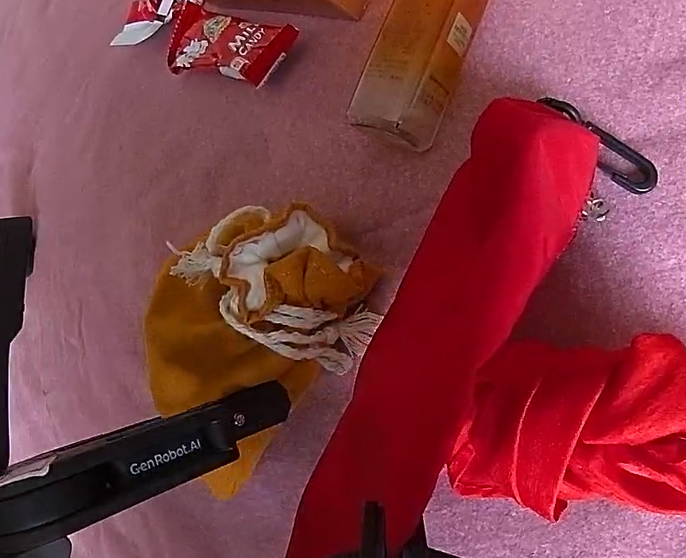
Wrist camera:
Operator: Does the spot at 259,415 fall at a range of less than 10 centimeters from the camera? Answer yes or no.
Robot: No.
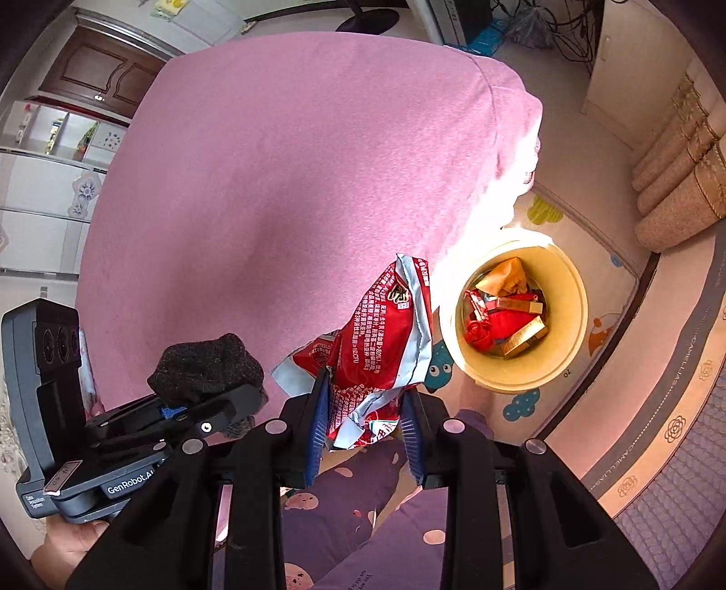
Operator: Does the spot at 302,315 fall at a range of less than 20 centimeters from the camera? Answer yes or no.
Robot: No.
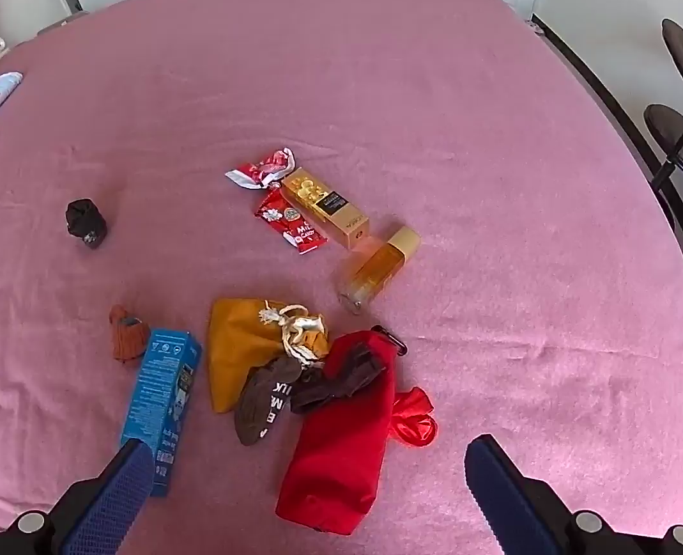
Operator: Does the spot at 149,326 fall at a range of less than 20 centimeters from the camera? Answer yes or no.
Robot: No.
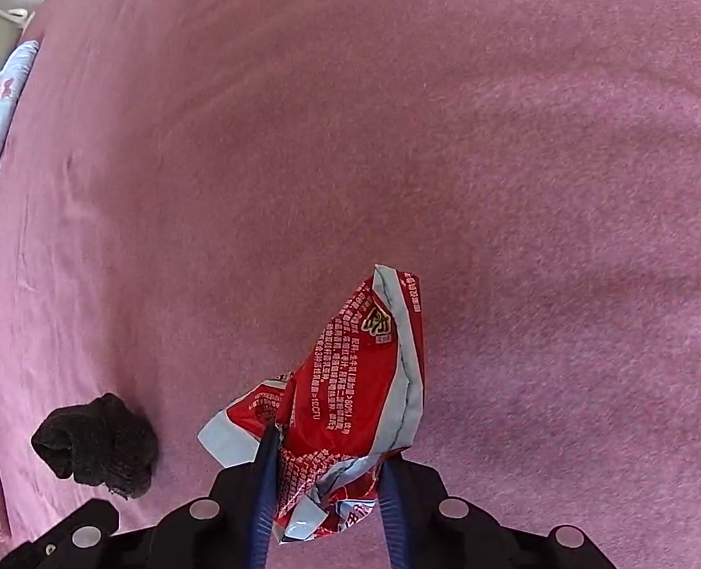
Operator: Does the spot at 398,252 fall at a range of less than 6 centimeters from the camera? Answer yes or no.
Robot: No.
